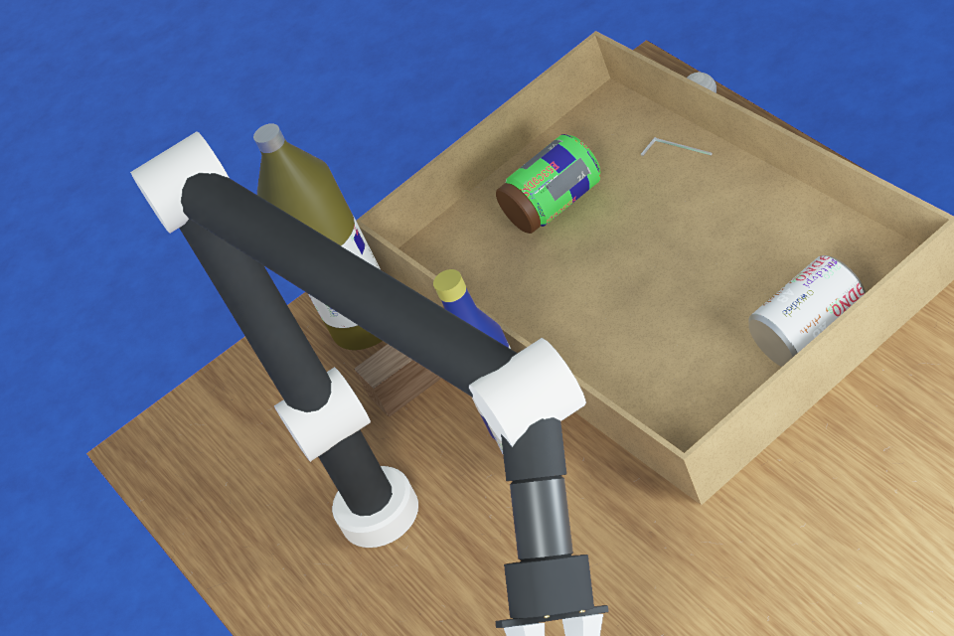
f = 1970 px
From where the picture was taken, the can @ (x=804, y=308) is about 6.7 feet away.
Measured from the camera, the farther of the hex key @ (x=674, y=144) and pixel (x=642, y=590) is the hex key @ (x=674, y=144).
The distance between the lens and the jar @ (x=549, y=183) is 7.6 feet.
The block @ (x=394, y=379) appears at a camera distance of 7.2 feet.
